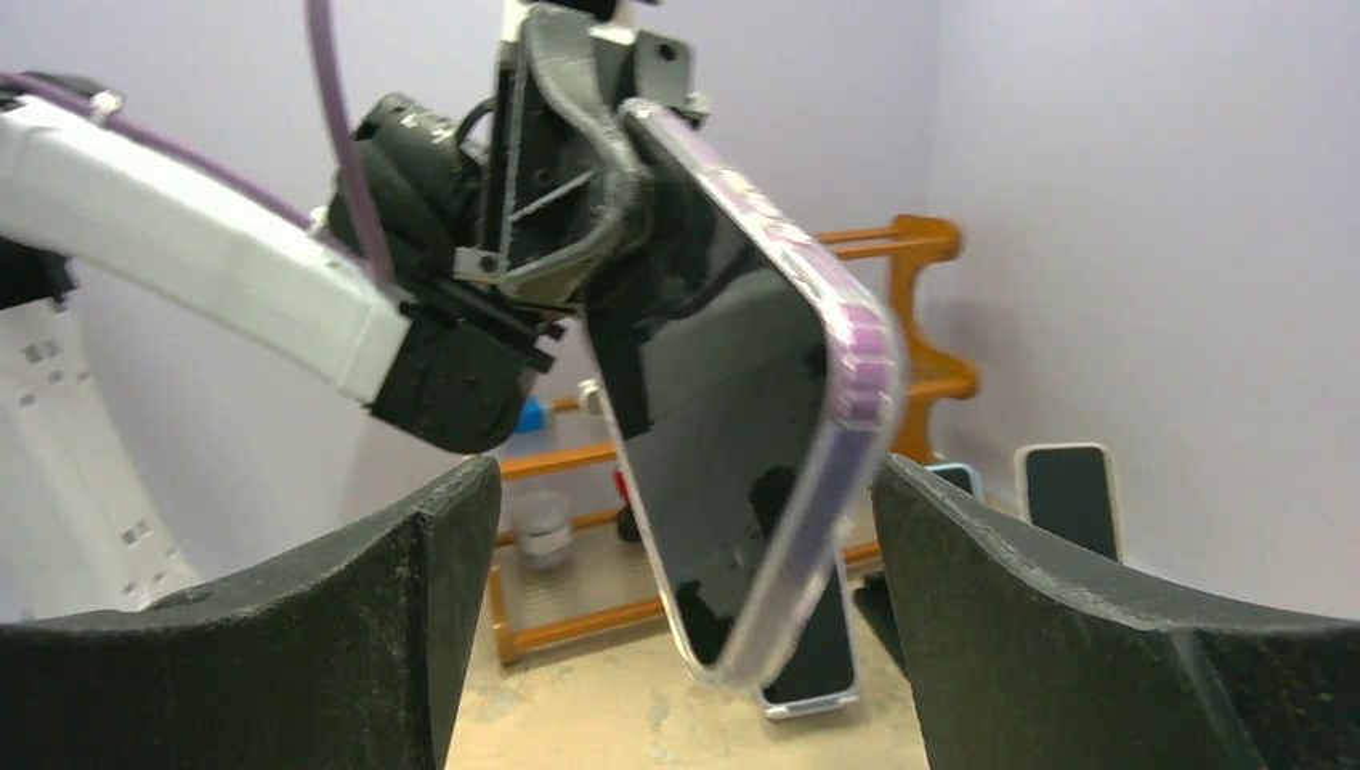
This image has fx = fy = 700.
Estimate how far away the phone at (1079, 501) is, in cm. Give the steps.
Actual span ≈ 7.8 cm
Endpoints: (1020, 507), (1115, 499)
Apparent span = √((1115 - 1020)² + (507 - 499)²) = 95 px
Depth = focal length · actual span / apparent span = 700 · 7.8 / 95 = 57.5 cm
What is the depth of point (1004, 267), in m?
0.733
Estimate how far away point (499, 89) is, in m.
0.243
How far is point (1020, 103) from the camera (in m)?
0.677
